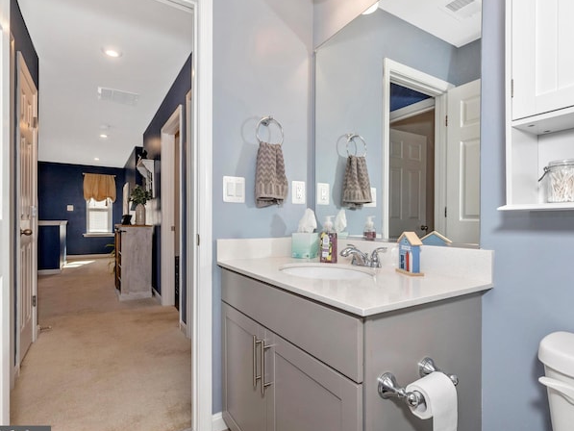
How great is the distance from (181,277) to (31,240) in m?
1.24

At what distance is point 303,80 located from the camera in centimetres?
186

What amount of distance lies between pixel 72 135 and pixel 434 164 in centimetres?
603

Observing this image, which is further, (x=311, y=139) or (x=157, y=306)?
(x=157, y=306)

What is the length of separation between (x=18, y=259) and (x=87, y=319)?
1400 mm

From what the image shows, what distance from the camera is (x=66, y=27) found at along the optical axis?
2.37 m

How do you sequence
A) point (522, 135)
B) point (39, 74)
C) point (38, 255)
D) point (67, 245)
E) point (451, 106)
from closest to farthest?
point (522, 135) → point (451, 106) → point (39, 74) → point (38, 255) → point (67, 245)

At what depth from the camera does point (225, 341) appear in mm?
1489

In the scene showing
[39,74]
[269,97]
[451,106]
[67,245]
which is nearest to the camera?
[451,106]

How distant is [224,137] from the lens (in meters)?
1.60

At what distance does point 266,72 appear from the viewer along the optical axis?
1.72m

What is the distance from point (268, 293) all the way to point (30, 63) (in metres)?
2.82

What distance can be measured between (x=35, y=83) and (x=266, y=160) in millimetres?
2496

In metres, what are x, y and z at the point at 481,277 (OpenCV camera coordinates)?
(0.64, 0.20, 1.06)

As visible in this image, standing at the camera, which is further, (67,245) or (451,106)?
(67,245)

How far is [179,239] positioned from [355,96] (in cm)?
261

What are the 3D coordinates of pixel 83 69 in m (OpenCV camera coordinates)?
(-1.95, -1.39, 3.05)

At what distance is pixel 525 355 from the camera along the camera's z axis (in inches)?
38.0

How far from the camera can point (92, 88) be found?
3.49 m

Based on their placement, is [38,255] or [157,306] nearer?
[157,306]

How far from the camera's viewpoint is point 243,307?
4.35 ft

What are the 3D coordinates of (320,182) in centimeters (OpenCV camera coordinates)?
(19, -19, 184)

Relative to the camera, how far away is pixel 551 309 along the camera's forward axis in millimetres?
914
